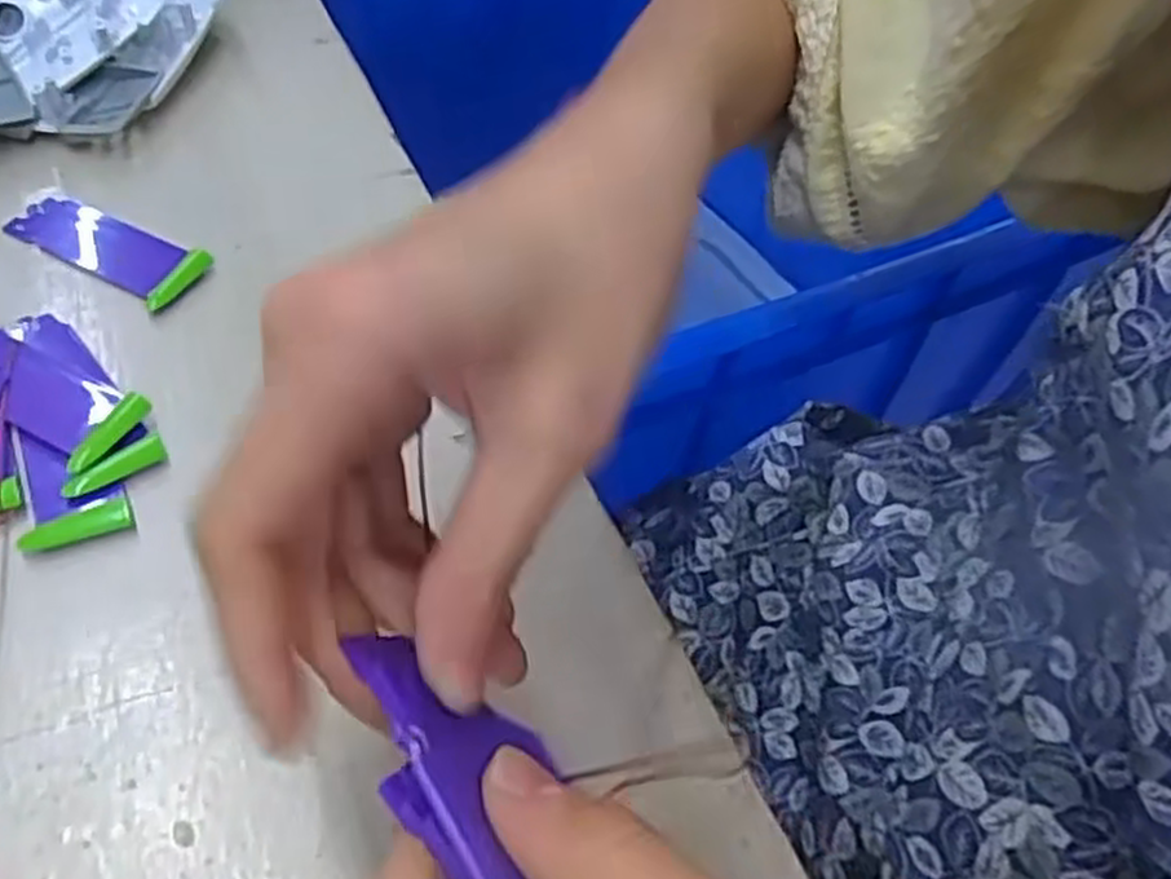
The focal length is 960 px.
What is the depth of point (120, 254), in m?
0.361
